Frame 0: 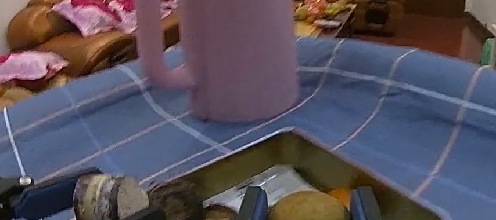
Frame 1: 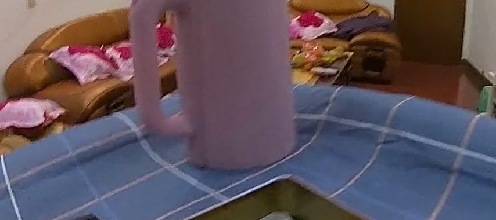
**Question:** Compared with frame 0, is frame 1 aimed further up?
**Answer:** Yes.

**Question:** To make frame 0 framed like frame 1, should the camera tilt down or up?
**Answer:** Up.

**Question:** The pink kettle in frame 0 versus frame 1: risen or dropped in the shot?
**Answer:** Risen.

